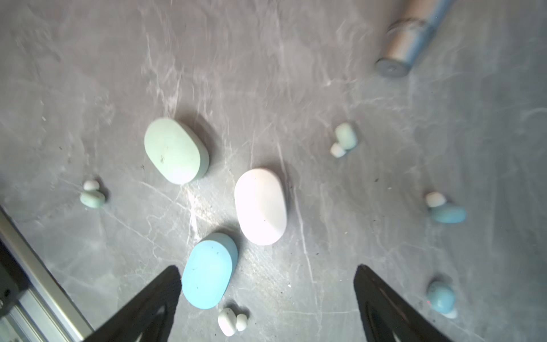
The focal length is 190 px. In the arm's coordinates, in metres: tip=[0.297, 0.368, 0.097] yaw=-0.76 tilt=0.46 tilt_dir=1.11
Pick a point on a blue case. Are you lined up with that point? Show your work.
Blue case: at (208, 271)
Where the gripper would land: (276, 228)
Gap right in the image ~ -0.057 m
Gap up in the image ~ -0.036 m
Image right, in the arm's axes = (cos(yaw), sin(yaw)) = (cos(-0.76), sin(-0.76)) = (0.725, -0.689)
Image up, in the arm's axes = (-sin(yaw), cos(yaw)) = (0.689, 0.725)
Move = gap right * image right + gap up * image up = -0.057 * (0.725, -0.689) + (-0.036) * (0.689, 0.725) = (-0.066, 0.013) m
Goal = tip + move = (0.297, 0.368) + (-0.066, 0.013) = (0.231, 0.381) m
Distance to move = sqrt((-0.066)**2 + 0.013**2) = 0.067 m
Lined up (within 0.02 m)? 0.067 >= 0.02, so no
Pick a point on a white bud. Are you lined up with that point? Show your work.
White bud: at (227, 321)
Where the gripper would land: (276, 228)
Gap right in the image ~ -0.045 m
Gap up in the image ~ -0.086 m
Image right, in the arm's axes = (cos(yaw), sin(yaw)) = (cos(-0.76), sin(-0.76)) = (0.725, -0.689)
Image up, in the arm's axes = (-sin(yaw), cos(yaw)) = (0.689, 0.725)
Move = gap right * image right + gap up * image up = -0.045 * (0.725, -0.689) + (-0.086) * (0.689, 0.725) = (-0.092, -0.031) m
Goal = tip + move = (0.297, 0.368) + (-0.092, -0.031) = (0.205, 0.337) m
Distance to move = sqrt((-0.092)**2 + (-0.031)**2) = 0.097 m
Lined up (within 0.02 m)? 0.097 >= 0.02, so no
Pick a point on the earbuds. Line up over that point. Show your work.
Earbuds: at (345, 137)
Where the gripper would land: (276, 228)
Gap right in the image ~ 0.056 m
Gap up in the image ~ 0.070 m
Image right, in the arm's axes = (cos(yaw), sin(yaw)) = (cos(-0.76), sin(-0.76)) = (0.725, -0.689)
Image up, in the arm's axes = (-sin(yaw), cos(yaw)) = (0.689, 0.725)
Move = gap right * image right + gap up * image up = 0.056 * (0.725, -0.689) + 0.070 * (0.689, 0.725) = (0.089, 0.012) m
Goal = tip + move = (0.297, 0.368) + (0.089, 0.012) = (0.386, 0.380) m
Distance to move = sqrt(0.089**2 + 0.012**2) = 0.090 m
Lined up already (within 0.02 m)? 0.090 >= 0.02, so no
